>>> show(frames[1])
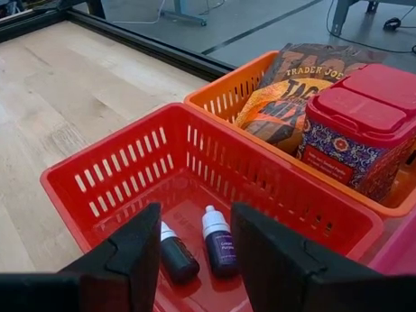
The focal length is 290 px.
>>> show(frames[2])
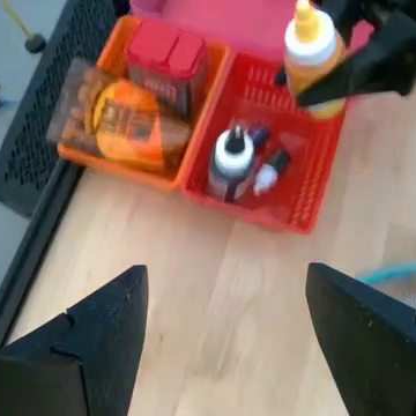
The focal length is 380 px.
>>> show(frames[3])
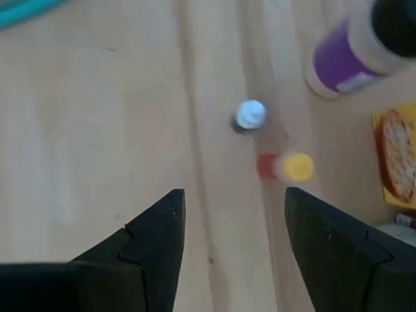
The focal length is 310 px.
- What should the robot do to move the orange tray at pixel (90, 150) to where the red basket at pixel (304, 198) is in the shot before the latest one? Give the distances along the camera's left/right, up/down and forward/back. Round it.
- 19 cm to the right / 4 cm down / 0 cm forward
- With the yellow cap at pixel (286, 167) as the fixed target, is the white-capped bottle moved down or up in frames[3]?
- down
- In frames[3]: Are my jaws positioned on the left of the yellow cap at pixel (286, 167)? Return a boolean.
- true
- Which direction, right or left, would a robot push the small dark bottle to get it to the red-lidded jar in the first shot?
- right
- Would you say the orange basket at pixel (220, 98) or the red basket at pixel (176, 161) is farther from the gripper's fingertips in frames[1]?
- the orange basket
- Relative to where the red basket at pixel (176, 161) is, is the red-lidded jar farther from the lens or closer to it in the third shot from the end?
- closer
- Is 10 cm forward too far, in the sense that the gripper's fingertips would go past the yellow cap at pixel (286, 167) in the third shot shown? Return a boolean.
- true
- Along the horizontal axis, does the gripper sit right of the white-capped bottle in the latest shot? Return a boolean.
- false
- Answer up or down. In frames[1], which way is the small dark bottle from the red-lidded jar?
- down
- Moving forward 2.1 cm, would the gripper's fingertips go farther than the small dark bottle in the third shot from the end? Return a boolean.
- false
